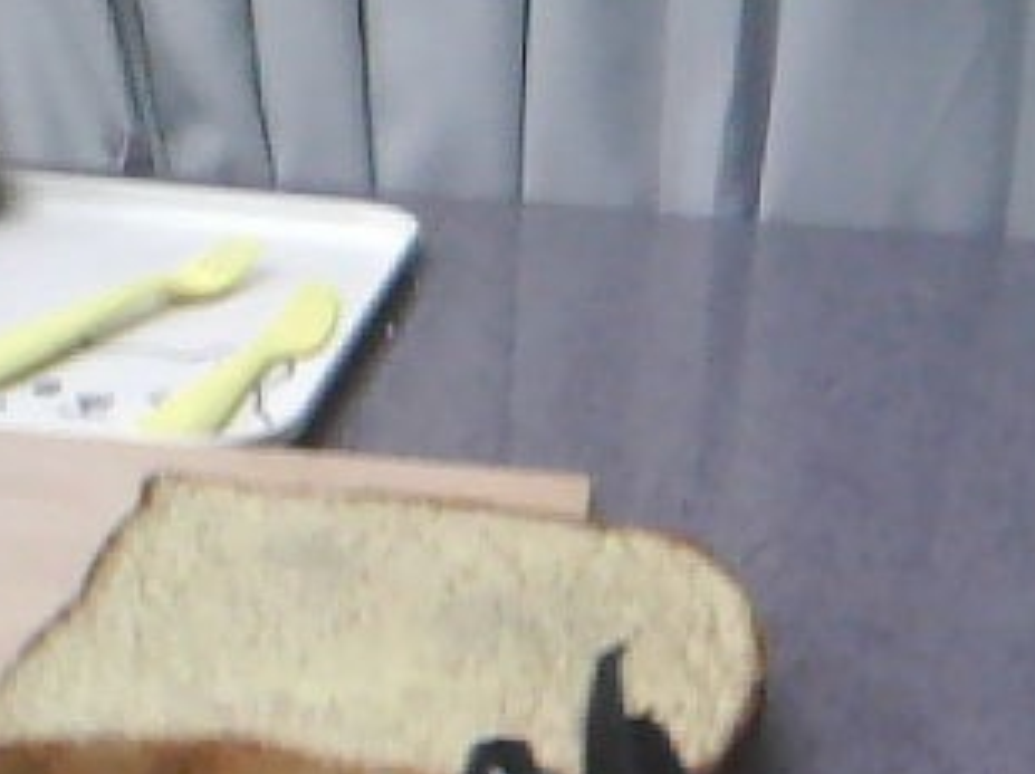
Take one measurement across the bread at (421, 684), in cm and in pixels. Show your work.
True size ≈ 13.9 cm
Edge pixels: (24, 649), (755, 714)
Size in pixels = sqrt((755 - 24)^2 + (714 - 649)^2) = 734 px
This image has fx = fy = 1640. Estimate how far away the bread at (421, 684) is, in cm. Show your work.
Depth = focal length * true size / size in pixels = 1640 * 13.9 / 734 = 31.1 cm
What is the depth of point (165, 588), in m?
0.34
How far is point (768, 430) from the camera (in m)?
0.53
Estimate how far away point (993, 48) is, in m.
0.72
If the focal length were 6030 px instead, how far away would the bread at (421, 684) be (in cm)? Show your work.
Depth = focal length * true size / size in pixels = 6030 * 13.9 / 734 = 114.2 cm
